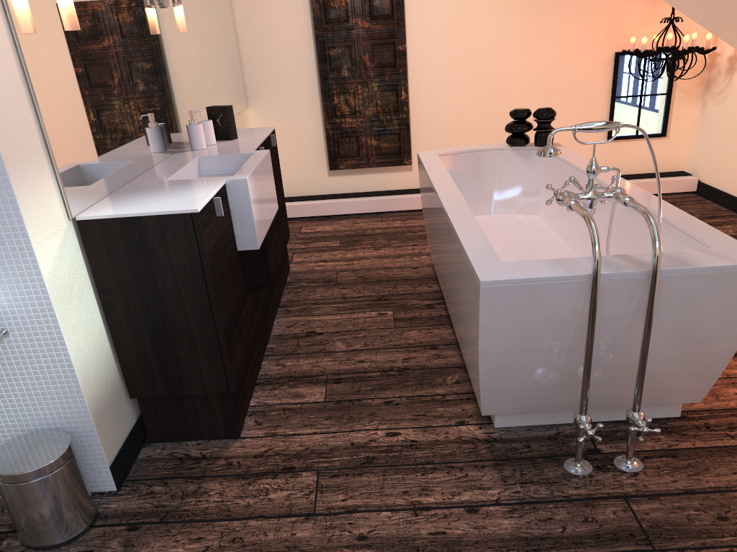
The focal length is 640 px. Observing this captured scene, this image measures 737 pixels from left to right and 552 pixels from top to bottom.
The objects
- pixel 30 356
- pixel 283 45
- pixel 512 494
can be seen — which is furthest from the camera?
pixel 283 45

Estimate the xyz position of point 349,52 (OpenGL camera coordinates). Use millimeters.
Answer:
(-139, 1818, -4643)

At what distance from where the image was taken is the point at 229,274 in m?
2.20

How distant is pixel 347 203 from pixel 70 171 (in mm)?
3139

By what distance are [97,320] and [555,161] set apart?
2405 millimetres

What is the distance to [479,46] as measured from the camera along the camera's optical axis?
4.69 meters

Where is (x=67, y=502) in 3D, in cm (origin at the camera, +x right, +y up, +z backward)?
(-86, -57, -181)

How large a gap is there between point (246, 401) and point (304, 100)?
306 centimetres

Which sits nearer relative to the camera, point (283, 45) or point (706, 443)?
point (706, 443)

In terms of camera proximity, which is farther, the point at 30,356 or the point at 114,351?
the point at 114,351

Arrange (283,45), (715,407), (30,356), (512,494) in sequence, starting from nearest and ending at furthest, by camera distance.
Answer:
(30,356) → (512,494) → (715,407) → (283,45)

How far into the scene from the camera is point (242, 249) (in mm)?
2362

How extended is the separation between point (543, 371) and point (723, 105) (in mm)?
3592

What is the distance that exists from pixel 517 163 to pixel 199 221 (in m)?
2.26

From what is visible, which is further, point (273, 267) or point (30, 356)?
point (273, 267)

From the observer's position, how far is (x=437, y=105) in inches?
191

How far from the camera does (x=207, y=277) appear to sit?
6.45 ft

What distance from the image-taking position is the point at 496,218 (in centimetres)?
360

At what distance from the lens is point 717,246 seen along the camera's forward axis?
6.07ft

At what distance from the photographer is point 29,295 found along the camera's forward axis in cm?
172

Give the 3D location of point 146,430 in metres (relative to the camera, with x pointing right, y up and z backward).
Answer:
(-0.79, -0.46, -2.26)

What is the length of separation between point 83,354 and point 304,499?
79cm

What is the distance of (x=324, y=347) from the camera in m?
2.89
